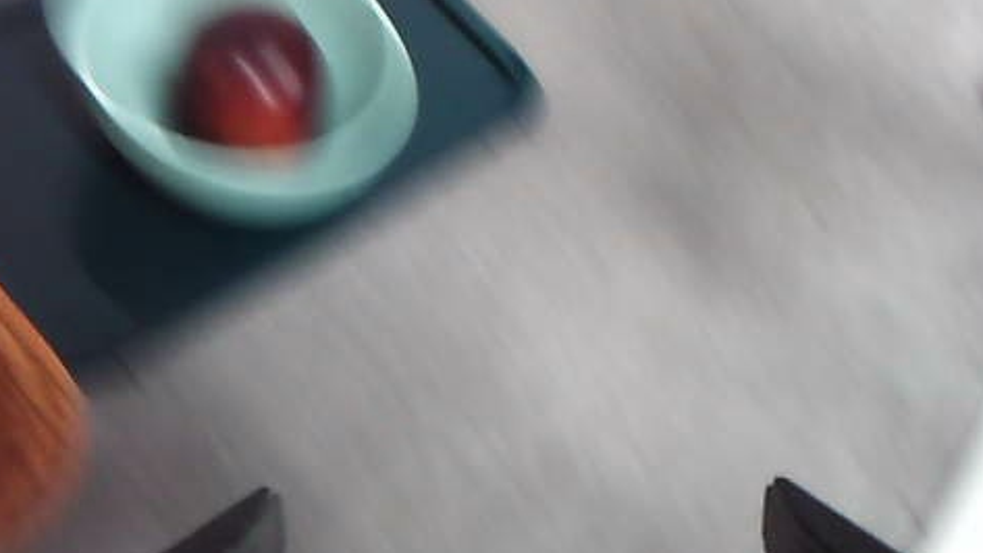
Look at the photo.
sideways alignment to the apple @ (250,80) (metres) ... left by 0.104
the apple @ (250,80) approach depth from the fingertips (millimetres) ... 252
